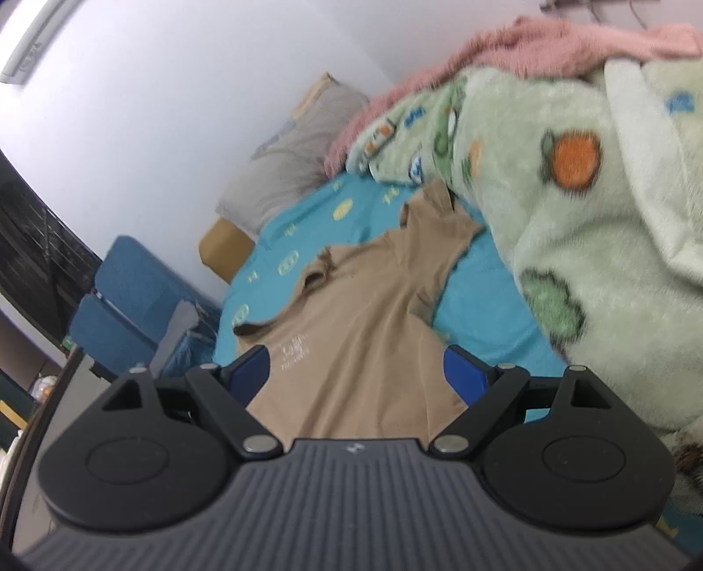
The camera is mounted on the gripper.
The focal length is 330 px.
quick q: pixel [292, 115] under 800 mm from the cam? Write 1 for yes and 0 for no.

0

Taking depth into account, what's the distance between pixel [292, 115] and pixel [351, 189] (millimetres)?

534 mm.

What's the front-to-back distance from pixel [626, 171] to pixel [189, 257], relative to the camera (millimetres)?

1237 mm.

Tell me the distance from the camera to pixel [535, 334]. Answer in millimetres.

277 mm.

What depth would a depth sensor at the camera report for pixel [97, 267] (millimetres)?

1303 mm.

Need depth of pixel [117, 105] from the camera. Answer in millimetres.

998 mm.

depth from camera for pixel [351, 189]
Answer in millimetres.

918 mm.

